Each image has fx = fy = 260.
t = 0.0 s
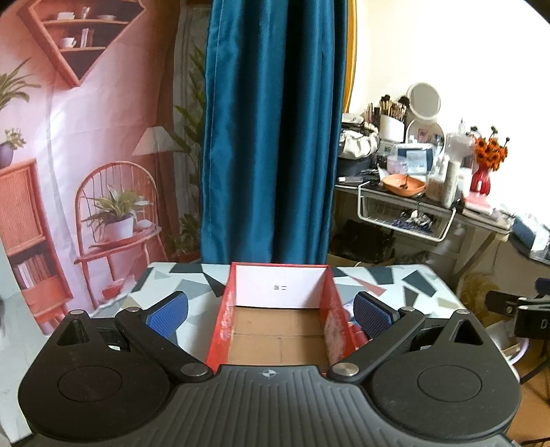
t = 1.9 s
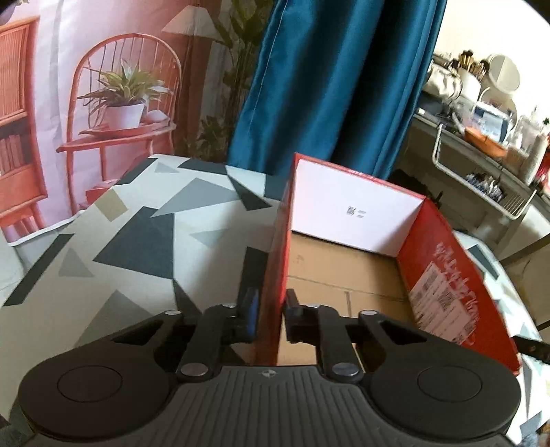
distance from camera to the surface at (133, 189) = 16.4 inches
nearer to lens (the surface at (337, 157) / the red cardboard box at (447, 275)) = the red cardboard box at (447, 275)
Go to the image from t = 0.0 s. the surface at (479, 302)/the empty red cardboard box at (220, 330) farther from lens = the surface at (479, 302)
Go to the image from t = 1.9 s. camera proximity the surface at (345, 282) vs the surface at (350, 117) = the surface at (345, 282)
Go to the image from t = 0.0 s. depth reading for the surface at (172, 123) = 42.3 inches
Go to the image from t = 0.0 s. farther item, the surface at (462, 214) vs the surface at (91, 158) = the surface at (91, 158)
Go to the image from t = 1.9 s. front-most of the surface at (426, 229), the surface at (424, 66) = the surface at (426, 229)
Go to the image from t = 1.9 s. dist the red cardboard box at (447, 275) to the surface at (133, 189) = 20.5 inches
